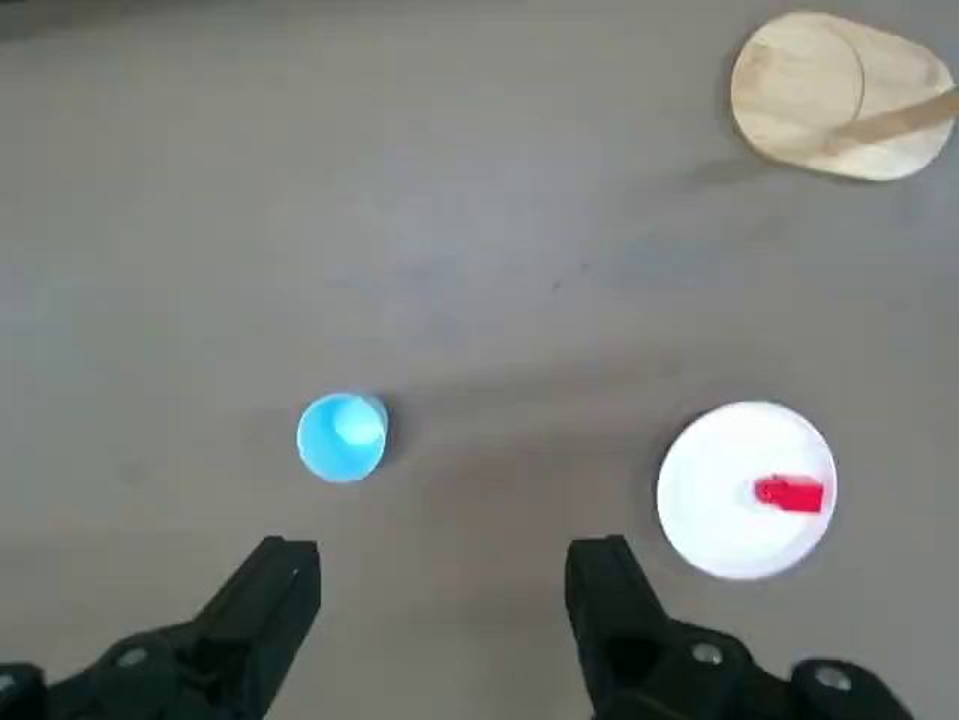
> Edge to edge, how wide is the blue cup located at (340, 434)?
0.08 metres
